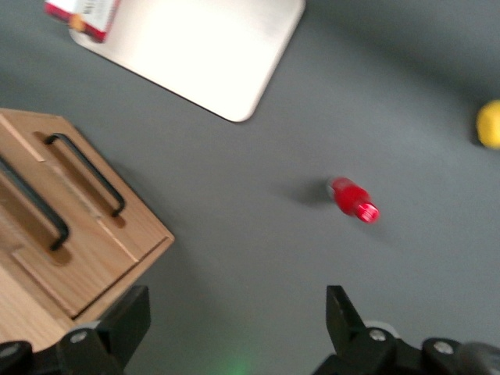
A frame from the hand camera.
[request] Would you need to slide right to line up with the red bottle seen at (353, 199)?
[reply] yes
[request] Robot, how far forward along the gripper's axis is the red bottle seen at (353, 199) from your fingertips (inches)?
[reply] Around 12.3 in forward.
